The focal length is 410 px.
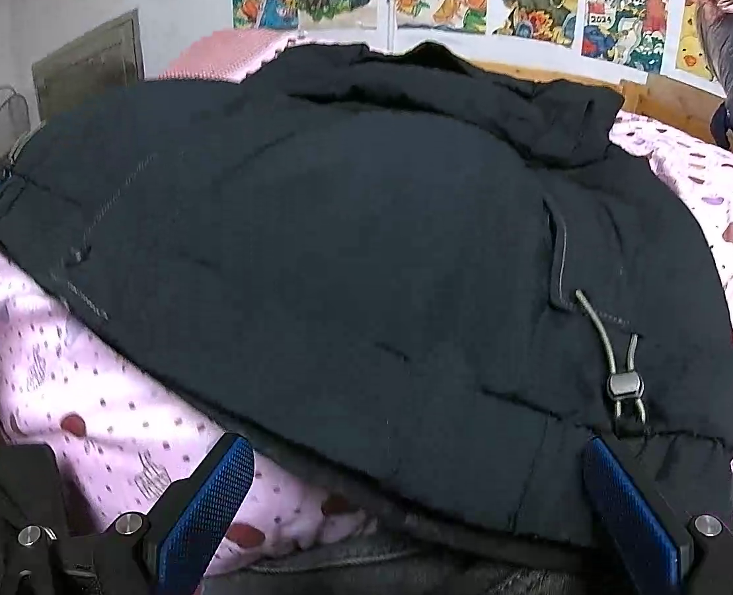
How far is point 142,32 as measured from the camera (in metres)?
1.157

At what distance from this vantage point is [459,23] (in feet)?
3.091

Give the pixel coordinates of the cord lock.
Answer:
(625, 386)

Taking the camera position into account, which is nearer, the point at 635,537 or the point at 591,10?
the point at 635,537

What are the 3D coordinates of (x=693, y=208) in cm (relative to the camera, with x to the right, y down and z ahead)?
(21.8, -6.6, 20.3)

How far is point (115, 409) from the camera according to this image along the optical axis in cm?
14.8

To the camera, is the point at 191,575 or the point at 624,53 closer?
the point at 191,575

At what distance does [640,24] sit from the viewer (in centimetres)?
75.3

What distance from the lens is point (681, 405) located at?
0.106 m

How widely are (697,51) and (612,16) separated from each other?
29.4 cm

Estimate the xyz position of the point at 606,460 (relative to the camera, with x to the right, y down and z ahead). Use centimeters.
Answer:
(6.2, 4.3, 8.7)

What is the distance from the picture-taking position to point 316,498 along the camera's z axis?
0.499 feet

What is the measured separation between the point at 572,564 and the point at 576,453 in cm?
3.6

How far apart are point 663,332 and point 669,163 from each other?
269mm

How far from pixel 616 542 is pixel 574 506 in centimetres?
2.2

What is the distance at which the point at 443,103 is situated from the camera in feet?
1.142

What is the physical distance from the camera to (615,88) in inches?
33.75
